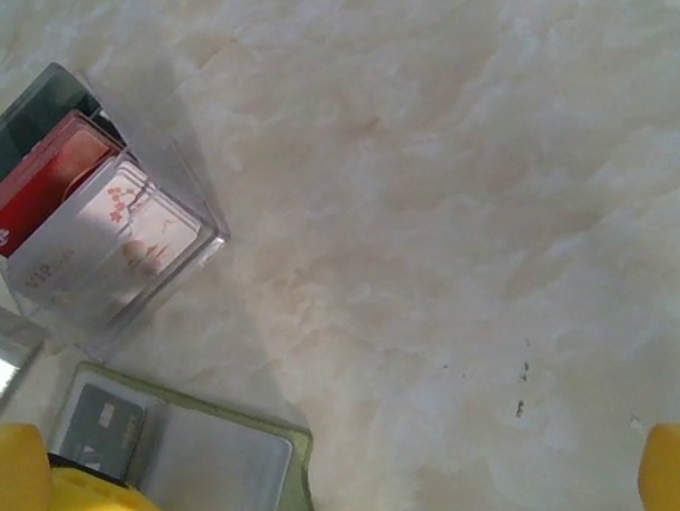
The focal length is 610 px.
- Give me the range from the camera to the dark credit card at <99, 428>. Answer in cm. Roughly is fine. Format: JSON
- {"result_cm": 31}
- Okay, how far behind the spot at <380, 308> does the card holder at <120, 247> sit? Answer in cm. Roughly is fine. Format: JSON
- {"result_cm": 4}
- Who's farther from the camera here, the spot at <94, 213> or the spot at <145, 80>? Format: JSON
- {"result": "spot at <145, 80>"}
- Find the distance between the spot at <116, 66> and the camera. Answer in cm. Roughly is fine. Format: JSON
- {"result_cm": 43}
